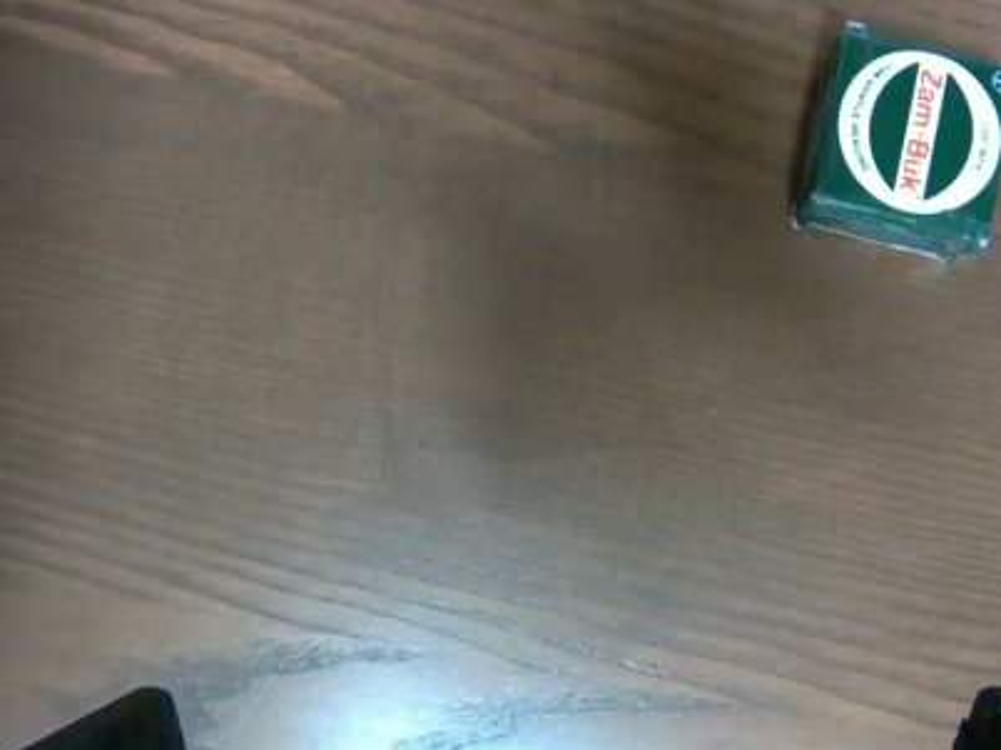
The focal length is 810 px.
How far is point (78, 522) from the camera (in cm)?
27.6
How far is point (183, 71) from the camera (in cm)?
28.8
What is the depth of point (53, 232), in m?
0.282
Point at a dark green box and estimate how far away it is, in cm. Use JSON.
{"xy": [910, 145], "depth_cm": 26.6}
